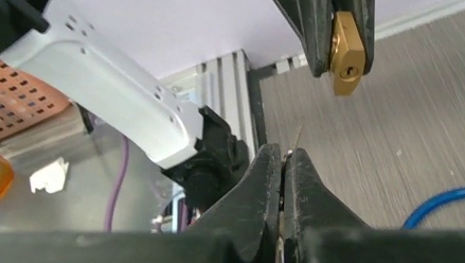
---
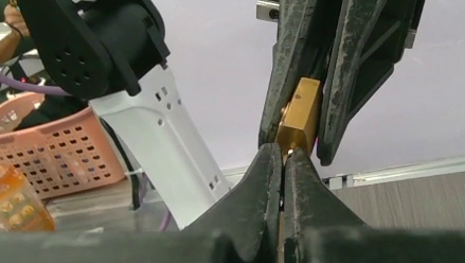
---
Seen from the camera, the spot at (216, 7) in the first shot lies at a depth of 75.3 centimetres.
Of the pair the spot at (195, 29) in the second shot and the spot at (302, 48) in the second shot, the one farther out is the spot at (195, 29) in the second shot.
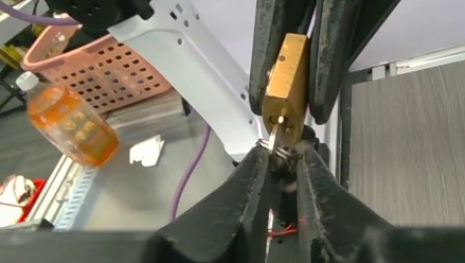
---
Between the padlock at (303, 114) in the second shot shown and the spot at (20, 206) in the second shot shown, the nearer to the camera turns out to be the padlock at (303, 114) in the second shot shown.
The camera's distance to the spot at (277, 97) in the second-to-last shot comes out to 16.0 centimetres.
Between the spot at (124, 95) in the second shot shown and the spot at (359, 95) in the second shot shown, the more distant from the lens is the spot at (124, 95) in the second shot shown.
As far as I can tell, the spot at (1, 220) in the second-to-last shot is 78.0 centimetres from the camera.
